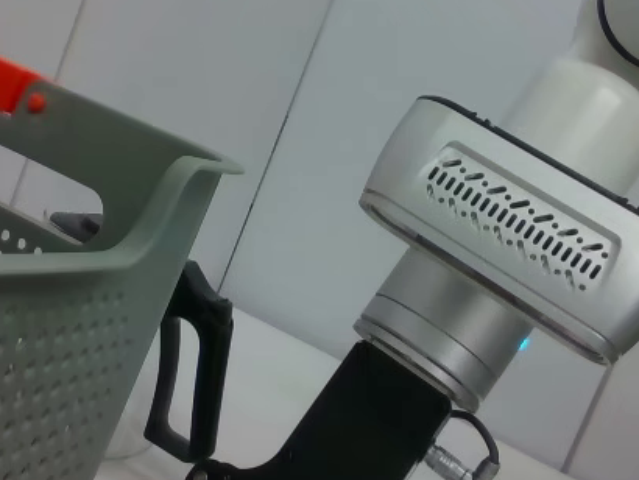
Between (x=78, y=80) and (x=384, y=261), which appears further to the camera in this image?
(x=384, y=261)

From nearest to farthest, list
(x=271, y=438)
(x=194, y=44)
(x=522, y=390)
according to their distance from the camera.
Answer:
(x=271, y=438), (x=194, y=44), (x=522, y=390)

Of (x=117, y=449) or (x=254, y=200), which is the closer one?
(x=117, y=449)

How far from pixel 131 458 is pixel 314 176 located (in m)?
0.47

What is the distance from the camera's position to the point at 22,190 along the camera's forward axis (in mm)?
651

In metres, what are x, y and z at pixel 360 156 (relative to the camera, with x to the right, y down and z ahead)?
(0.041, -0.082, 0.935)

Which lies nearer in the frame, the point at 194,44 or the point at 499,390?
the point at 194,44

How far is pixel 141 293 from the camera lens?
0.34 metres

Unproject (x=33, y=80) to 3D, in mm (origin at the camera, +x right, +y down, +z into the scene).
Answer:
(-131, -74, 429)

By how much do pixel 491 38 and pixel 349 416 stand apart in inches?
23.59

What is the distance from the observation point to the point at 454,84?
0.90 meters

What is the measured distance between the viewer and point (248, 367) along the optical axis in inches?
31.27

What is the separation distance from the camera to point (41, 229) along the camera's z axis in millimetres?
423

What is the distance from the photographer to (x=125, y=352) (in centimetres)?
34.9

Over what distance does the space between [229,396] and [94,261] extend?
435 millimetres

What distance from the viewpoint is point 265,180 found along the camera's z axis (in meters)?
0.97

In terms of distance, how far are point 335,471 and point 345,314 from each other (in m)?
0.57

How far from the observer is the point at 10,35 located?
1.912 ft

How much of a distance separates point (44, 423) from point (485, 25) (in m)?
0.68

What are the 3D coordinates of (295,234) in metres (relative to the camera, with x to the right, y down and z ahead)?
(-0.024, -0.005, 0.959)

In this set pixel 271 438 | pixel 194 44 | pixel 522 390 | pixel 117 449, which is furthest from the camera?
pixel 522 390

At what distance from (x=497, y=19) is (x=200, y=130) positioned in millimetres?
298

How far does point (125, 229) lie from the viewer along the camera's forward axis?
40.4 cm
